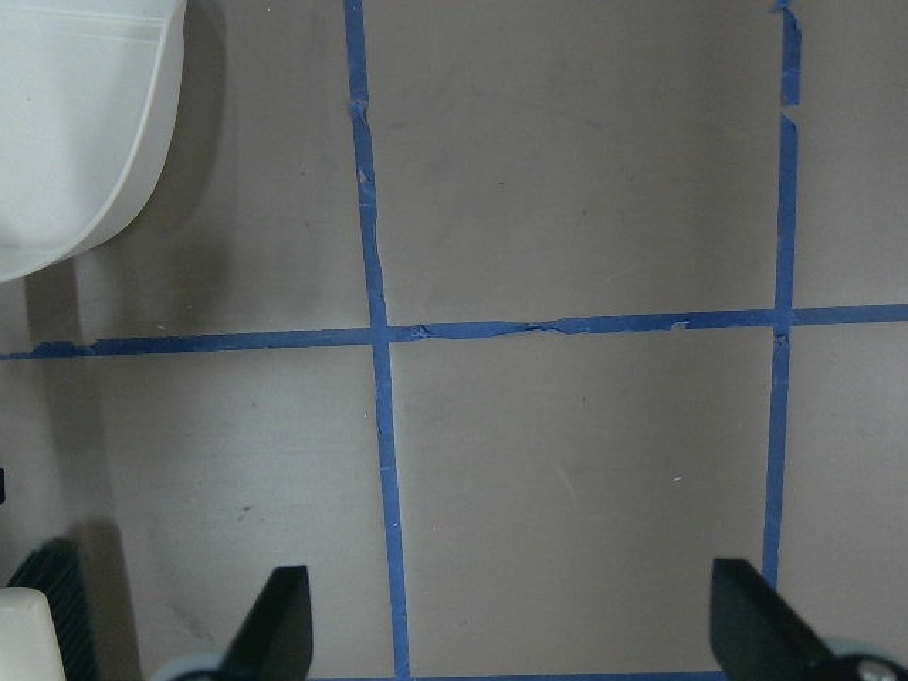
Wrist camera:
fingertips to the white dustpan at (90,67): 37.2 centimetres
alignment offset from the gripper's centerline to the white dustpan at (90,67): left 22.1 centimetres; up 18.8 centimetres
